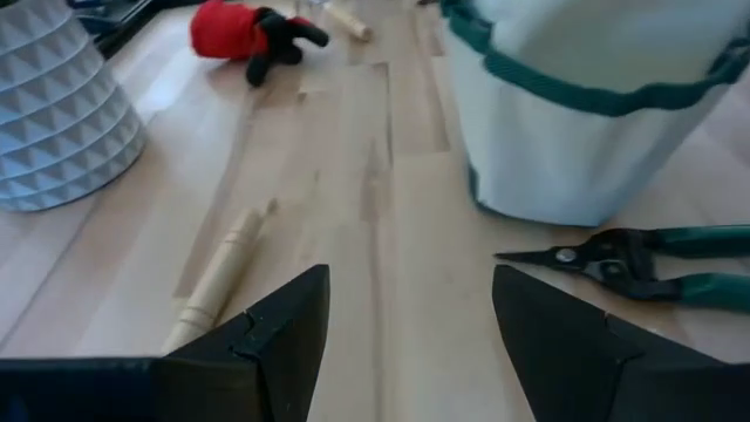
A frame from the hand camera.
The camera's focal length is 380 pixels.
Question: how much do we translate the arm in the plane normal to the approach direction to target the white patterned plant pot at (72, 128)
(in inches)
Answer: Left: 9.0 in, then up: 0.9 in.

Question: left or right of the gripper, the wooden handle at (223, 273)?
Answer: Left.

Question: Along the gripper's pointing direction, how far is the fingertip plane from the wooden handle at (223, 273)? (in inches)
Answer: Approx. 3.5 in.

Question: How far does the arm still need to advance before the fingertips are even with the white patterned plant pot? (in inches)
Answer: Approx. 6.9 in.

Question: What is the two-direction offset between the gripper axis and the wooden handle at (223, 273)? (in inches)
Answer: Left: 3.8 in, then down: 1.8 in.

